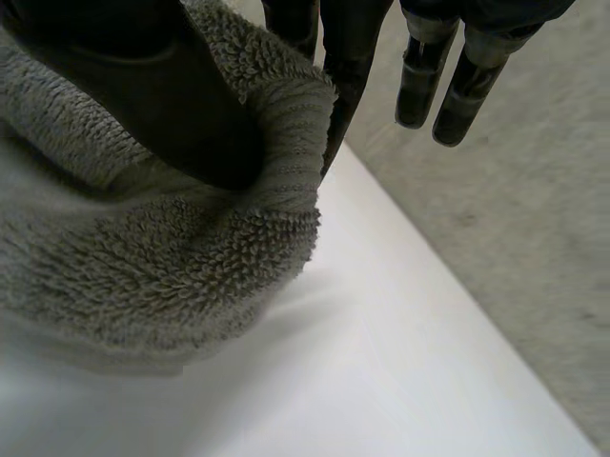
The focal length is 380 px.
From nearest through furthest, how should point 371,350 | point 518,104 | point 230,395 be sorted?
1. point 230,395
2. point 371,350
3. point 518,104

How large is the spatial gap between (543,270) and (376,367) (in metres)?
0.329

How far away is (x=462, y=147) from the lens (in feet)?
1.924

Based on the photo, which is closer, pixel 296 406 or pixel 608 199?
pixel 296 406

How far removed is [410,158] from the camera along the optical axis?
0.635 metres

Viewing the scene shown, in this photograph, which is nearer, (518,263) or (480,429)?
(480,429)

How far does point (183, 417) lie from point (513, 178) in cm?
53.1

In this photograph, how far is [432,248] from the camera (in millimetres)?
612

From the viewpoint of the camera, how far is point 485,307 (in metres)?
0.576

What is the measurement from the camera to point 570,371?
0.519m

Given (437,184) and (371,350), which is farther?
(437,184)

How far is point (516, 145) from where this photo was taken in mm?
545

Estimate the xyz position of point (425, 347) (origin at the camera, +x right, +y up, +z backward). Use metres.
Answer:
(0.140, -0.139, -0.424)

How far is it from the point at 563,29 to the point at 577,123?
13.1cm

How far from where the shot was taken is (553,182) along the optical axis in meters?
0.521

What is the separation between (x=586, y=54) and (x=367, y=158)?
336mm

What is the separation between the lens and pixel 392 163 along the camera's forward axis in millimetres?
653

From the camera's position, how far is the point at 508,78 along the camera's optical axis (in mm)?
547

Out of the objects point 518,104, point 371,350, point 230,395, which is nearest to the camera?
point 230,395

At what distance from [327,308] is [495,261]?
12.99 inches

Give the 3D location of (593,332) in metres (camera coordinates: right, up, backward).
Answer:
(0.394, -0.145, -0.502)

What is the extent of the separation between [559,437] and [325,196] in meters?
0.425

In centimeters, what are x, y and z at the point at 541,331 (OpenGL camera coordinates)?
(34.6, -15.4, -53.6)
